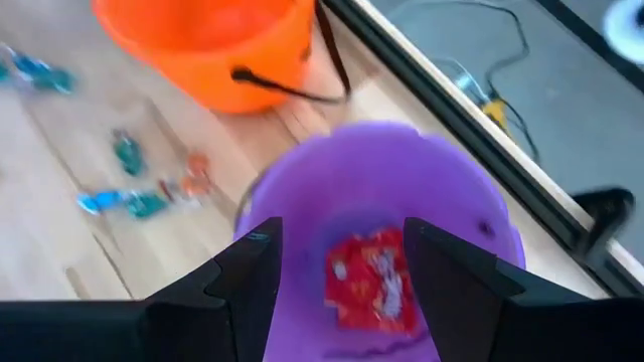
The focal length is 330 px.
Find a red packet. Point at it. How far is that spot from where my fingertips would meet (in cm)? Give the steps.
Where the fingertips would meet: pixel (352, 234), depth ≈ 10.9 cm
Red packet: pixel (372, 280), depth ≈ 27.9 cm
Ahead = object depth - fingertip depth = 27.9 - 10.9 = 17.0 cm
Right of the fingertips ≈ 3.4 cm
Down from the fingertips ≈ 6.8 cm
Straight-line distance = sqrt(ahead^2 + right^2 + down^2) = sqrt(17.0^2 + 3.4^2 + 6.8^2) = 18.6 cm
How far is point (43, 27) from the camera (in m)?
0.405
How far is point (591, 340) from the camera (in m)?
0.044
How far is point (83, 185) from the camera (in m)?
0.354
